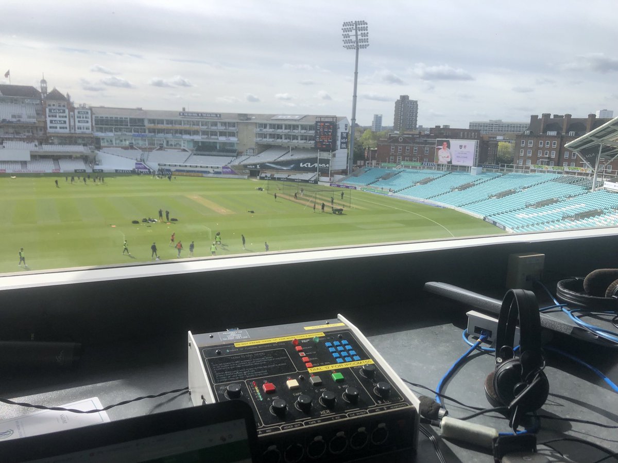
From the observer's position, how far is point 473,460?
0.79 metres

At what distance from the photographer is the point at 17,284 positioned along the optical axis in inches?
43.1

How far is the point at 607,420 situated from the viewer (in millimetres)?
913

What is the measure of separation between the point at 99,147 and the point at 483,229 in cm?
217

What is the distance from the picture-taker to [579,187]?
4.34m

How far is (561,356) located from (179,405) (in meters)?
1.01

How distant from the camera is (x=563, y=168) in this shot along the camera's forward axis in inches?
121

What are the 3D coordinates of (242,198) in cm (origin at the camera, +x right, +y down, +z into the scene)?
(-79, -39, 519)

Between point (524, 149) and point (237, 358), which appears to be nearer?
point (237, 358)

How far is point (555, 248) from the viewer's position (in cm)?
186

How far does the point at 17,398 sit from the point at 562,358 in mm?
1330

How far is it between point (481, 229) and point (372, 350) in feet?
6.74

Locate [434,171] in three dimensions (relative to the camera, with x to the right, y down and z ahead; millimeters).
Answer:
(2061, -995, 7211)

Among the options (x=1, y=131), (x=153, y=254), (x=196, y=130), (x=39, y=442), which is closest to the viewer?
(x=39, y=442)

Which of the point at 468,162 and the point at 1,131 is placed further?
the point at 468,162

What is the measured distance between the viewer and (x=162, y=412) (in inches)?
18.7

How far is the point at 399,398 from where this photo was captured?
75 cm

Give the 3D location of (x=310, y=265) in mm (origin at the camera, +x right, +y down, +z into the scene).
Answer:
(4, 108, 1401)

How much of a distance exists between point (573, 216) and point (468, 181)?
5092 mm

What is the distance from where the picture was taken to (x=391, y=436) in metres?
0.74

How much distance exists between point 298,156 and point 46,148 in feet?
8.65

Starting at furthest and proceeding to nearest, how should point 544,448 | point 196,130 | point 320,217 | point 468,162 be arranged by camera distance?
point 320,217 > point 468,162 > point 196,130 > point 544,448
